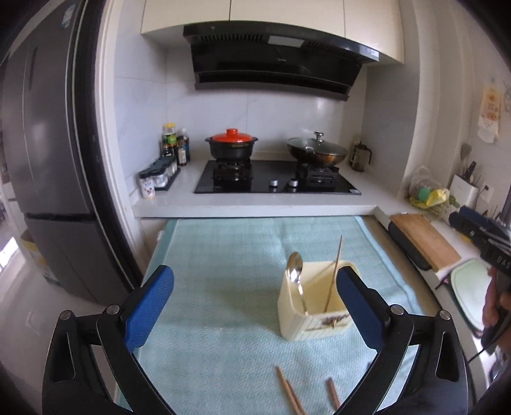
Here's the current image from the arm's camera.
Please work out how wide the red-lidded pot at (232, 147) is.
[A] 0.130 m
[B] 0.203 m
B

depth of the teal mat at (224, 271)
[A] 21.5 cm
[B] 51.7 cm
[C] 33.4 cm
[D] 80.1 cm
B

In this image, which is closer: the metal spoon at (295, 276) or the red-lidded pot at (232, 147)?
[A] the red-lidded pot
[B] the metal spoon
B

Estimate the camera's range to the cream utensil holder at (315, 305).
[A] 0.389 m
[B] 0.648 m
A

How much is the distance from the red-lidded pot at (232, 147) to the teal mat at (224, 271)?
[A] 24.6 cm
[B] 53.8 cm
B

